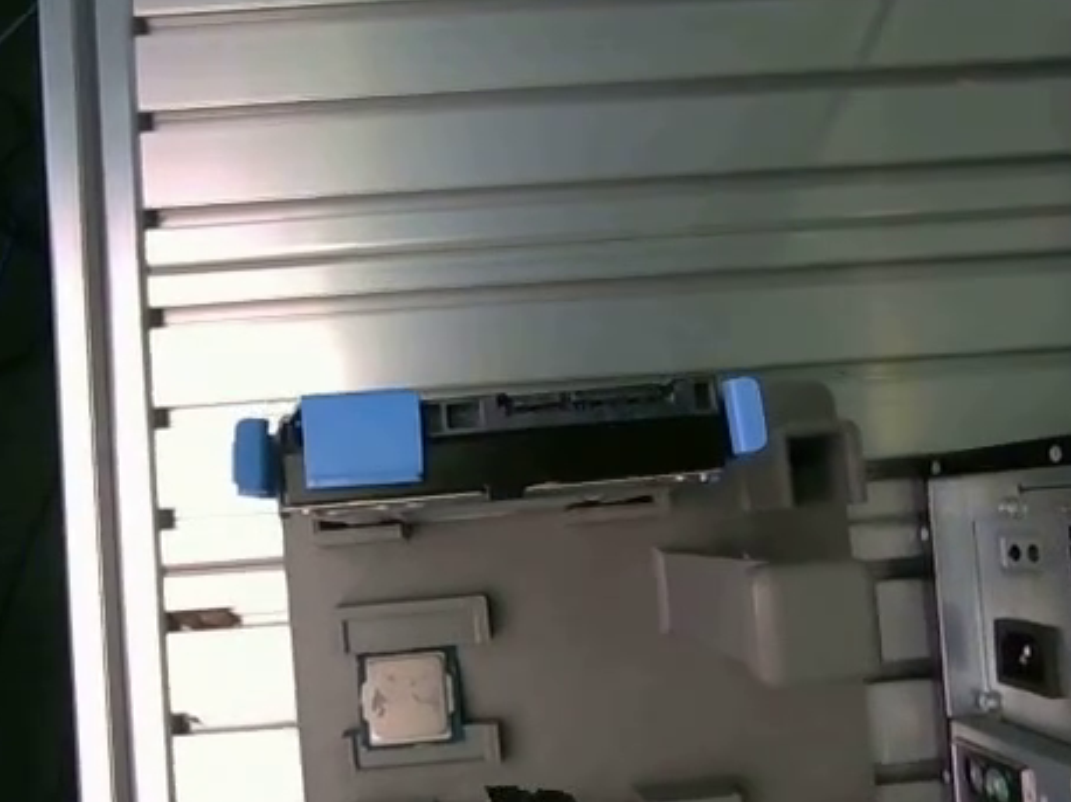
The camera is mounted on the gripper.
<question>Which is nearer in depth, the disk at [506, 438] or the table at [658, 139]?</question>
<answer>The nearer one is the disk.</answer>
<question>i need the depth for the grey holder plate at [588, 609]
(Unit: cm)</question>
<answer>Roughly 35.4 centimeters from the viewpoint.</answer>
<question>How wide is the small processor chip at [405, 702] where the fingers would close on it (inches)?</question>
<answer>That'd be about 1.4 inches.</answer>
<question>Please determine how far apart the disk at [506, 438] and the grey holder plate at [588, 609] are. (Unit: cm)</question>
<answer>16.1 centimeters or so.</answer>
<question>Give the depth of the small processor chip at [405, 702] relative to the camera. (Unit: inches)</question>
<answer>Around 13.5 inches.</answer>
